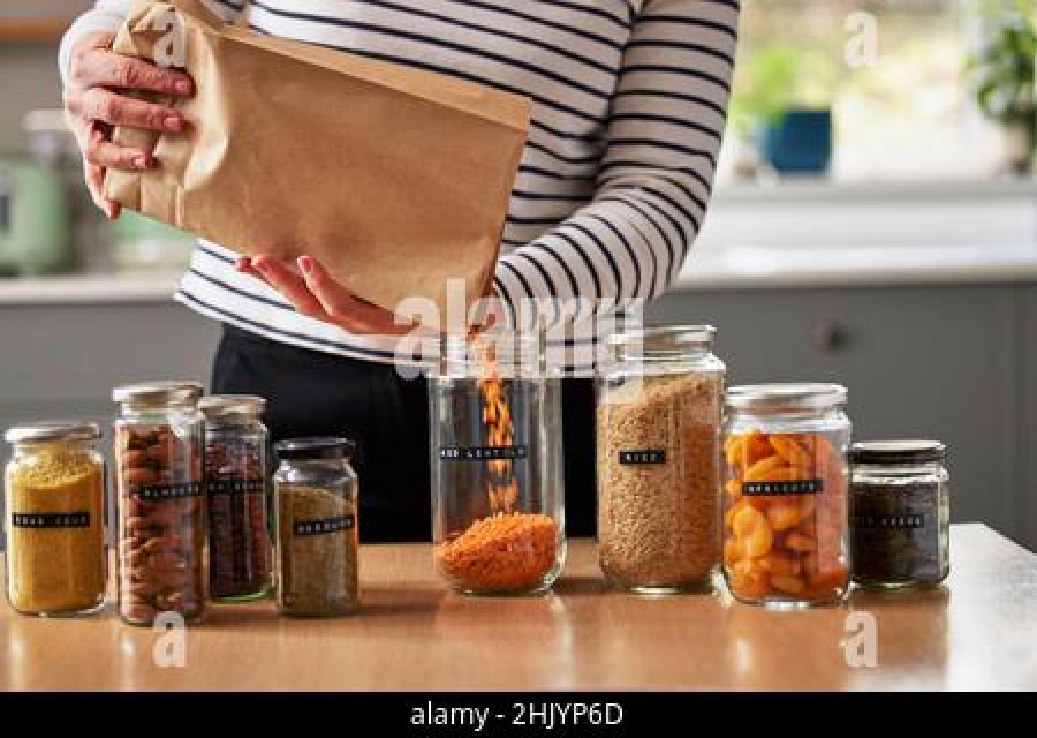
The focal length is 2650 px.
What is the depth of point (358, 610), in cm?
185.0
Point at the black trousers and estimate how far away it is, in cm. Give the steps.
Location: (383, 427)
Opposite edges: (213, 372), (591, 496)
Span in the image = √((591 - 213)² + (496 - 372)²) = 398 px
Real span ≈ 32.9 cm
Distance from the camera = focal length × real span / span in the image = 2650 × 32.9 / 398 = 219.1 cm
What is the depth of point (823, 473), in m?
1.789
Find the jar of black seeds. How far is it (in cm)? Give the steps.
Location: (899, 513)
Opposite edges: (897, 589), (899, 441)
Span in the image = √((899 - 897)² + (589 - 441)²) = 148 px
Real span ≈ 10.4 cm
Distance from the camera = focal length × real span / span in the image = 2650 × 10.4 / 148 = 186.2 cm
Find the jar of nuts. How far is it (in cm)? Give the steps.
Location: (160, 501)
Opposite edges: (157, 383), (162, 612)
Span in the image = √((162 - 157)² + (612 - 383)²) = 229 px
Real span ≈ 15.6 cm
Distance from the camera = focal length × real span / span in the image = 2650 × 15.6 / 229 = 180.5 cm
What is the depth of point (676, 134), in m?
2.156
